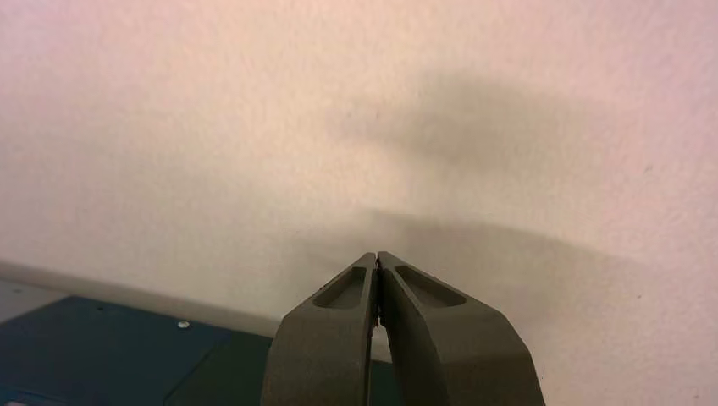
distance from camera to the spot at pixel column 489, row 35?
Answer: About 12.9 cm.
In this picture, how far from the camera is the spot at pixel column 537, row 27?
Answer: About 12.7 cm.
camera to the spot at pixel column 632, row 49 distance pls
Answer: About 12.5 cm.
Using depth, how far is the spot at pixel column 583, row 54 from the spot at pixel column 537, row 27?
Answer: About 1.9 cm.
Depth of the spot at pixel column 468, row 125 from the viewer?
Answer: About 13.5 cm.
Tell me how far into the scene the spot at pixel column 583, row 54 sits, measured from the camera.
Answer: About 12.7 cm.
